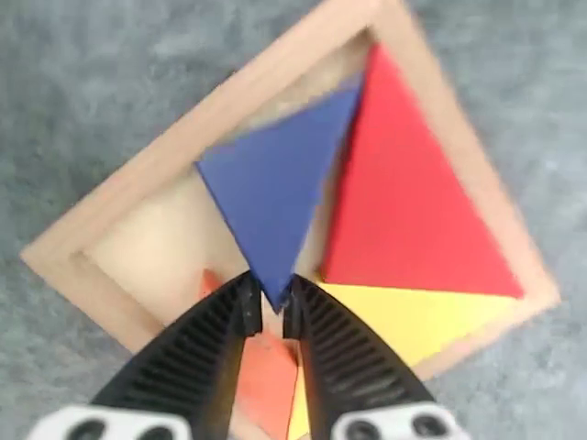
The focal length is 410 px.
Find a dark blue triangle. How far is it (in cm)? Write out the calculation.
Location: (263, 178)
Edges: (205, 152), (319, 195)
Span in the image = sqrt((319 - 205)^2 + (195 - 152)^2) = 122 px
True span: about 3.4 cm
Distance = focal length * true span / span in the image = 410 * 3.4 / 122 = 11.4 cm
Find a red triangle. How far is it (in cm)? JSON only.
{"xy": [408, 229], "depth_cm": 12.9}
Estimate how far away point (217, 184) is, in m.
0.115
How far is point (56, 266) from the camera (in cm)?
12.5
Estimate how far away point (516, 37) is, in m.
0.116
